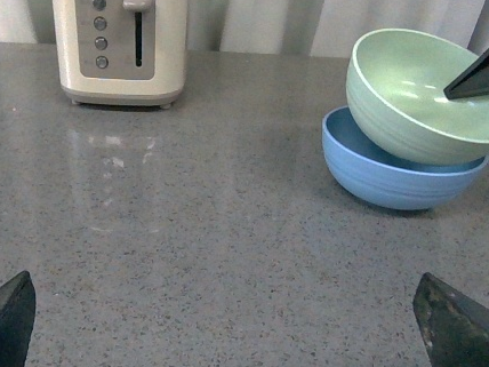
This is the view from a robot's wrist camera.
**Question:** Tell me how much farther the gripper must advance to line up with the green bowl seen at <400, 69>. In inches, please.
**Answer:** 13.8 inches

**Question:** Tell me how much farther the gripper must advance to line up with the blue bowl seen at <390, 181>. In inches, please.
**Answer:** 9.0 inches

**Question:** How far to the left or right of where the gripper is pointing is the blue bowl seen at <390, 181> in inches?
**Answer:** 6.1 inches to the right

**Question:** left or right of the jaws: the green bowl seen at <400, 69>
**Answer:** Right

